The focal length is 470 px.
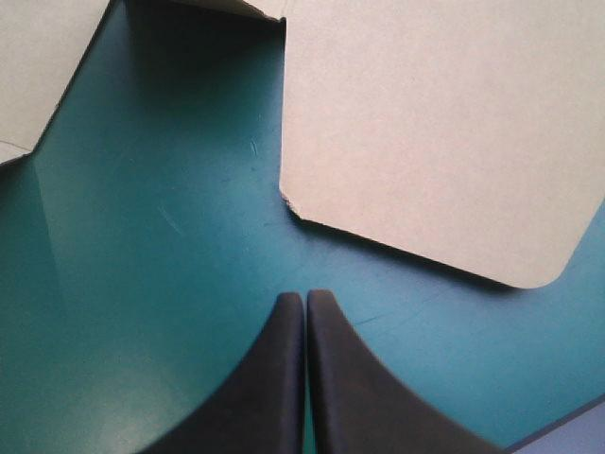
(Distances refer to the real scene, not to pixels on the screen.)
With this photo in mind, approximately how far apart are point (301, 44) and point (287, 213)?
0.293 feet

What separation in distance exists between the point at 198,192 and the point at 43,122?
0.09 meters

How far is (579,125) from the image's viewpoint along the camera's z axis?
225 mm

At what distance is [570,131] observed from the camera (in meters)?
0.23

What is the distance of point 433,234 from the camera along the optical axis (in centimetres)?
21.4

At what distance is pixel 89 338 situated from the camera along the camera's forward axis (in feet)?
0.68

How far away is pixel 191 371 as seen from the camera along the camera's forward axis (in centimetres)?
20.3

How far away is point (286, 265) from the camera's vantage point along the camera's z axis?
8.39 inches

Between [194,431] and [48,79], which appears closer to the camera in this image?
[194,431]

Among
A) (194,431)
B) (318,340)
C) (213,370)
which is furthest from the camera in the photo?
(213,370)

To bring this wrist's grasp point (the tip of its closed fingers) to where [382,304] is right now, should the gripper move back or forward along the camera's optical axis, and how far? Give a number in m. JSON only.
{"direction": "forward", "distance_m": 0.087}

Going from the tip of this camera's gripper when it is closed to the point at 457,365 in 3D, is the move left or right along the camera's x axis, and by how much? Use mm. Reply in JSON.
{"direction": "right", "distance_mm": 66}

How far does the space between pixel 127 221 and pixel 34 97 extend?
3.27 inches

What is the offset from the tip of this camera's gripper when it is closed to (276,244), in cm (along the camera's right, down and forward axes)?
(-1.2, -1.3, 9.6)

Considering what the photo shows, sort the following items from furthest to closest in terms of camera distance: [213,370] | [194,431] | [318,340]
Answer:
[213,370], [318,340], [194,431]

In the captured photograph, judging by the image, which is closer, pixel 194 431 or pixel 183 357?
pixel 194 431

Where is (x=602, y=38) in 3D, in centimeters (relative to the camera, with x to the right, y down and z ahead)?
(15.2, -8.3, 23.7)

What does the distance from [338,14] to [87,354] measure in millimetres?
204

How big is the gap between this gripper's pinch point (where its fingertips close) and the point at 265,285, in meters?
0.09

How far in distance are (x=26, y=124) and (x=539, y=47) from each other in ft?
0.85

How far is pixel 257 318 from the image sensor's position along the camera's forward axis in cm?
20.8

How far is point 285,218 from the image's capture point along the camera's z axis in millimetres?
219

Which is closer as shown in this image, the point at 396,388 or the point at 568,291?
the point at 396,388

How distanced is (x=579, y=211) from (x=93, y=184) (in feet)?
0.74

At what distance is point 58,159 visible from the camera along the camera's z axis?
0.23 meters

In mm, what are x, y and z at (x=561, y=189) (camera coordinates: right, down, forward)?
(121, -6, 217)

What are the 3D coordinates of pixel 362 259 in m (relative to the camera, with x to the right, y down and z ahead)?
(0.029, 0.026, 0.213)
